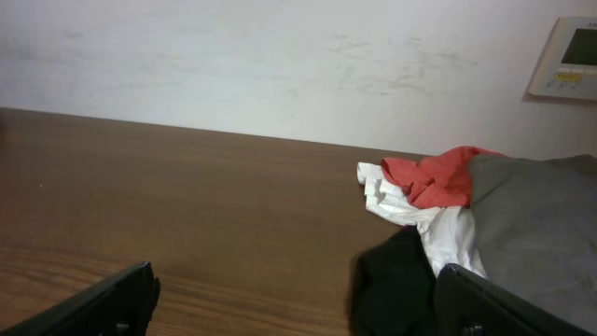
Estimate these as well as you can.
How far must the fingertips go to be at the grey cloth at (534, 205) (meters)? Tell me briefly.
Distance is 0.400 metres.
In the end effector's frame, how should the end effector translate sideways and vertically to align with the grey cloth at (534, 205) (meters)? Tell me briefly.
Go 0.290 metres right and 0.125 metres down.
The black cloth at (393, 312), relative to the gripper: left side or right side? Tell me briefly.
For the black cloth at (393, 312), it's right.
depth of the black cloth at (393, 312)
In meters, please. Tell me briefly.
It's roughly 0.264 metres from the lens.
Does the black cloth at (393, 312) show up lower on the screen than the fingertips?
Yes.
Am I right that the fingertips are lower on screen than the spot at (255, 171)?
Yes.
